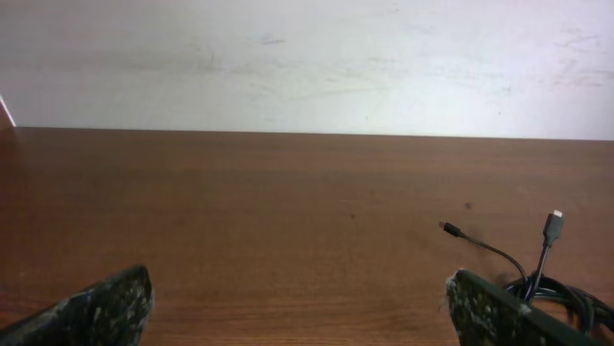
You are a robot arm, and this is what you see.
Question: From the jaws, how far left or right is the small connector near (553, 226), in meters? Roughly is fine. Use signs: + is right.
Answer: +0.24

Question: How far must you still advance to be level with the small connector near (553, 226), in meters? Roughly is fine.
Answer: 0.18

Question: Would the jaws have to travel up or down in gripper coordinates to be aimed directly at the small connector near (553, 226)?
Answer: down

